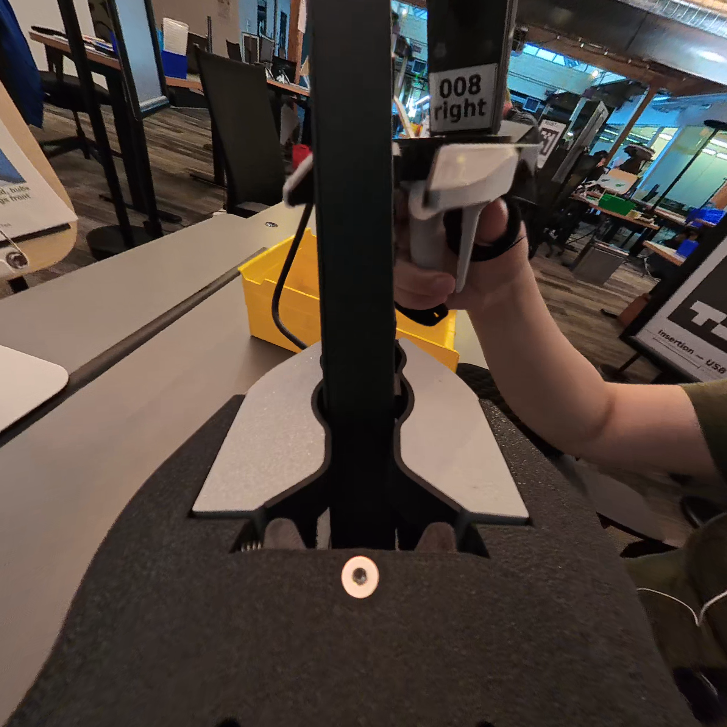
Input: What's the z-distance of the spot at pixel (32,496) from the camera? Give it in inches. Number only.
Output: 9.2
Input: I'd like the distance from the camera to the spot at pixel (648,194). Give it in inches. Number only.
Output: 193.1
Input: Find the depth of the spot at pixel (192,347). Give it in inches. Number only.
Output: 15.4
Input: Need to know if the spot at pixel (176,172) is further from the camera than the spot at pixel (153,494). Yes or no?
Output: Yes
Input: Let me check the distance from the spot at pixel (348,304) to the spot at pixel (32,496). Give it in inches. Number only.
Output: 12.4
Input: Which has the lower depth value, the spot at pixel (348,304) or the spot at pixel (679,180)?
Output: spot at pixel (348,304)
